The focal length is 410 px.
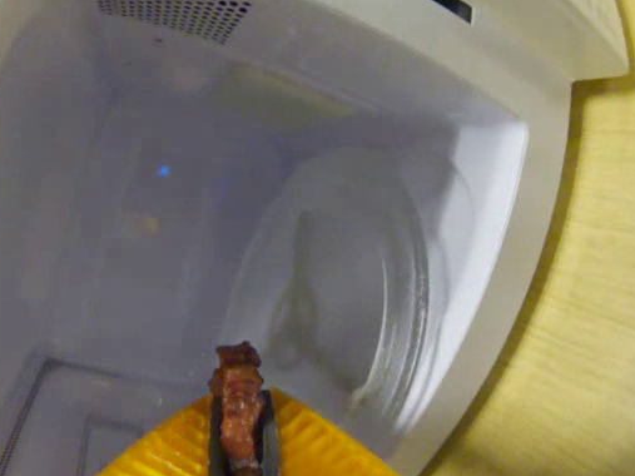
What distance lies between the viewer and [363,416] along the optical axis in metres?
0.19

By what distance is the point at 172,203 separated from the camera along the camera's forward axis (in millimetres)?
387

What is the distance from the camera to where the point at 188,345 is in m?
0.42

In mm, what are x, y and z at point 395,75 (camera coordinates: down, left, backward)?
(-69, -33, -141)

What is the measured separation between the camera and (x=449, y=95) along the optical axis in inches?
5.66

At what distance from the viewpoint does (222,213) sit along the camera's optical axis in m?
0.41

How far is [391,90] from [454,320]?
0.11m

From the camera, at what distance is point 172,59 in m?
0.18

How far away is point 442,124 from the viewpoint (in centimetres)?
17.9

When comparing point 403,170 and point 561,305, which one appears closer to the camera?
point 561,305

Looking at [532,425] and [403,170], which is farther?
[403,170]

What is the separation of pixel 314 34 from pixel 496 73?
0.233 ft

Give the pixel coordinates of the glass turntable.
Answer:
[341, 291]

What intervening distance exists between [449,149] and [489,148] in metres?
0.03

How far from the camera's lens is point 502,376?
0.18 metres

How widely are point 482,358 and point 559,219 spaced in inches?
3.16

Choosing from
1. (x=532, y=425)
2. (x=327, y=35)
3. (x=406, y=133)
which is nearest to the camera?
(x=327, y=35)

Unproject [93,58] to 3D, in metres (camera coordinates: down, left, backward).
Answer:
(-0.114, 0.117, -0.173)
